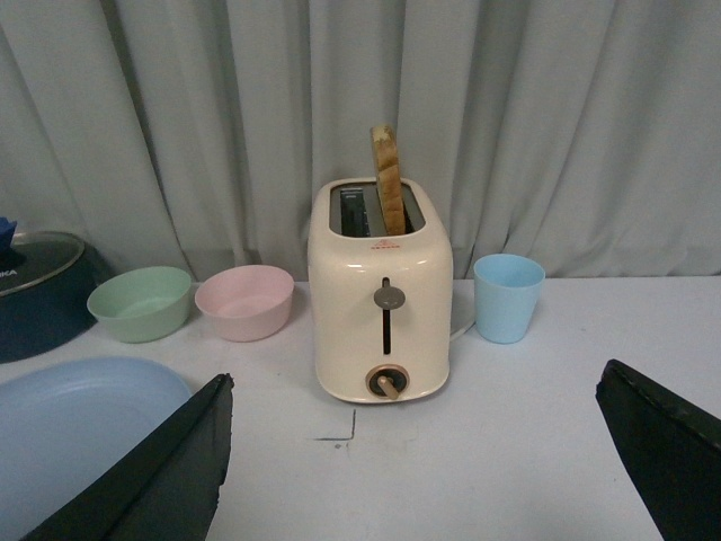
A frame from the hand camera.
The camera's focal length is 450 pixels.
In the tool frame, the blue plate near 73,416 is offset from the fingertips by 0.278m to the left, 0.253m down and 0.218m forward.
The separation between the fingertips and the toaster near 381,287 measures 0.250m.
